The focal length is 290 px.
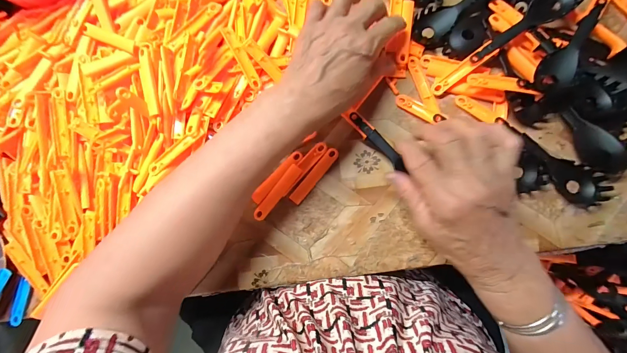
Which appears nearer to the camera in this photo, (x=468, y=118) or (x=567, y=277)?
(x=468, y=118)

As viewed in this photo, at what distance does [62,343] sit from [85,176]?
0.218 m

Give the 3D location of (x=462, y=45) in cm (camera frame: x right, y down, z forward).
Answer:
(16.5, -14.4, 32.3)

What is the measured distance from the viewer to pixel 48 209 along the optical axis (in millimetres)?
343

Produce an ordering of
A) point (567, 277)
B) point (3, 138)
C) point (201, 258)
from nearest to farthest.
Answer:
point (201, 258)
point (3, 138)
point (567, 277)

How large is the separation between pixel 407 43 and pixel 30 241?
0.492 meters

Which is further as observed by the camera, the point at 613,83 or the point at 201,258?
the point at 613,83

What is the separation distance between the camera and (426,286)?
1.129 ft

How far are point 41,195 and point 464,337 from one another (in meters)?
0.468

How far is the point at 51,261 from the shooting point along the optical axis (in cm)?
34.2

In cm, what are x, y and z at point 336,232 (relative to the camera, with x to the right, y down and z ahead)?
(2.5, 6.2, 32.5)

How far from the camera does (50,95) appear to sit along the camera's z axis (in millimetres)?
328

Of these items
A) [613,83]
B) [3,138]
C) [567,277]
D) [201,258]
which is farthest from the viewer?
[567,277]

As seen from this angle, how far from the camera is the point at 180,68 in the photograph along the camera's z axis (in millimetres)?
325

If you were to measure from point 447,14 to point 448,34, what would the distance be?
3.0 centimetres

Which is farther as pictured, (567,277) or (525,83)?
(567,277)

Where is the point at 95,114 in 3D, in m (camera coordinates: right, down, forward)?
(-0.247, -0.069, 0.331)

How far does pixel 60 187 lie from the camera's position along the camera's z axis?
33.8cm

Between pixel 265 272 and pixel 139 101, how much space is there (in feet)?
0.782

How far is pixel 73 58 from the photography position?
0.328m

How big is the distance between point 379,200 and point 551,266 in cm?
48.9

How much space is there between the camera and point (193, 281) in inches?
10.23

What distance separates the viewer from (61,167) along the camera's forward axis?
33.5 centimetres
